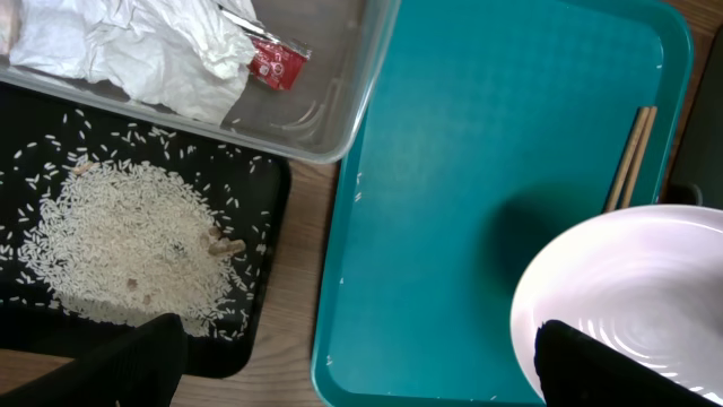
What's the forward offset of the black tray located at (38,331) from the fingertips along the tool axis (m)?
0.148 meters
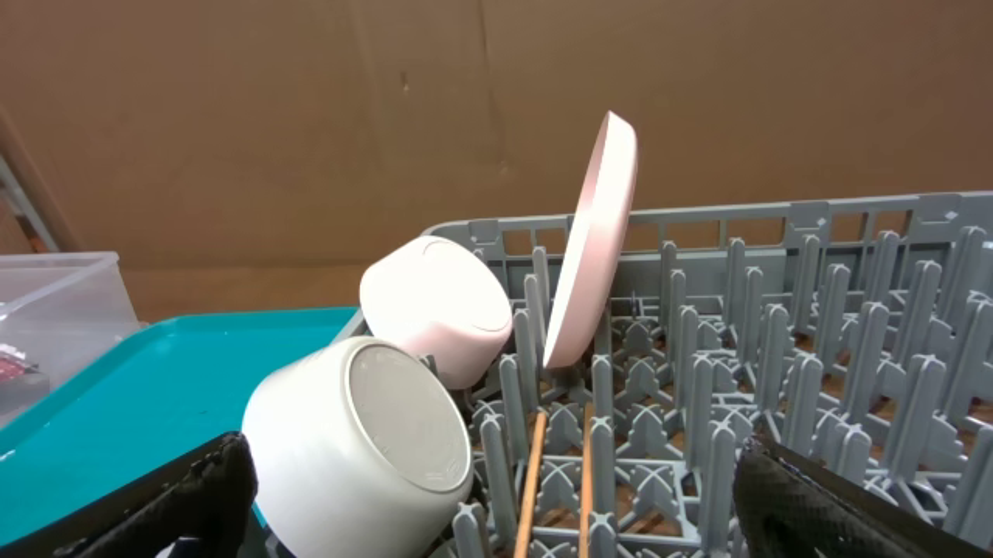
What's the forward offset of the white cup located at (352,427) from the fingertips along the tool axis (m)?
0.091 meters
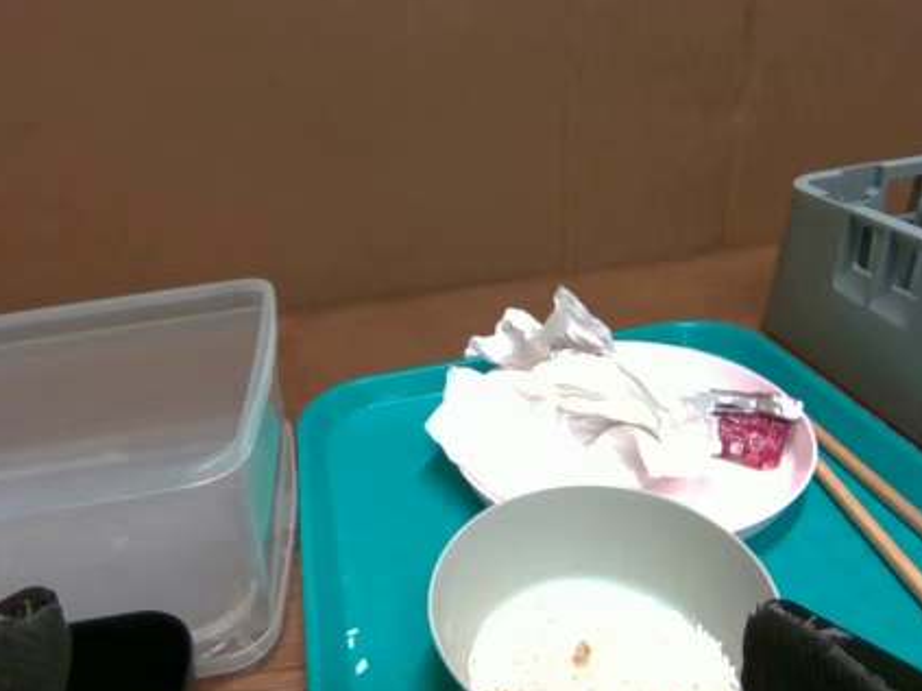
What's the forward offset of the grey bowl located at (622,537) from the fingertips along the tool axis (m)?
0.168 meters
